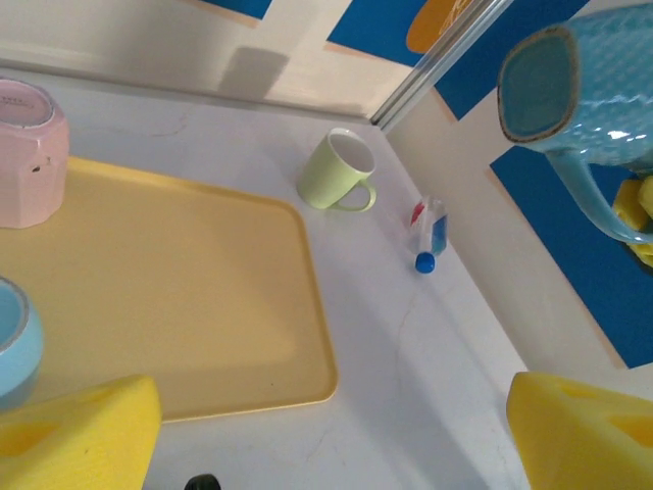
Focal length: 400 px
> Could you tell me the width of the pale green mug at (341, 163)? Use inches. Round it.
I'd say 4 inches.
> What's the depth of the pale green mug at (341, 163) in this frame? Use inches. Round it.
Around 21 inches.
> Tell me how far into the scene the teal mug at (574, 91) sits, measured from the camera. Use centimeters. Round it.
Depth: 17 centimeters.
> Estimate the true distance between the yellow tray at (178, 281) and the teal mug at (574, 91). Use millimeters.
It comes to 374 millimeters.
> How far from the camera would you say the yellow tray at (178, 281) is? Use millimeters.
It's roughly 416 millimeters from the lens.
